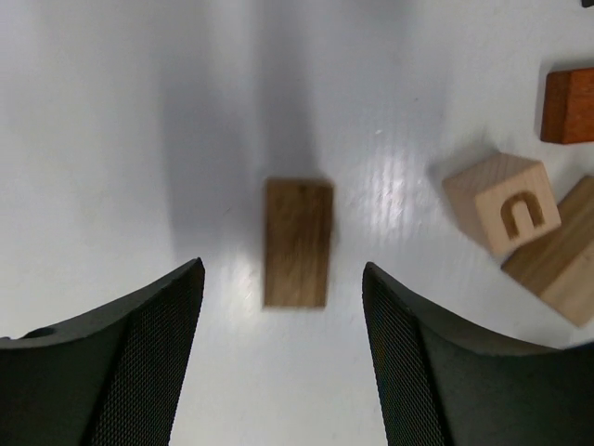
Query: If the reddish block near (569, 104) is struck on the side facing away from the flat brown block near (297, 243), which way does it get knocked from the camera's view, left or right?
1: left
2: right
Result: 1
Query: Would the flat brown block near (297, 243) have to move rightward in the image to sit directly above or below the longer tan block near (557, 266)?
1: yes
2: no
Result: 1
Query: If the reddish block near (569, 104) were moved to the opposite side of the gripper, would it then be to the right of the gripper from the camera's view?
1: yes
2: no
Result: 2
Query: Should a person facing the camera turn right to look at the tan cube near (501, 202)?
1: no
2: yes
Result: 1
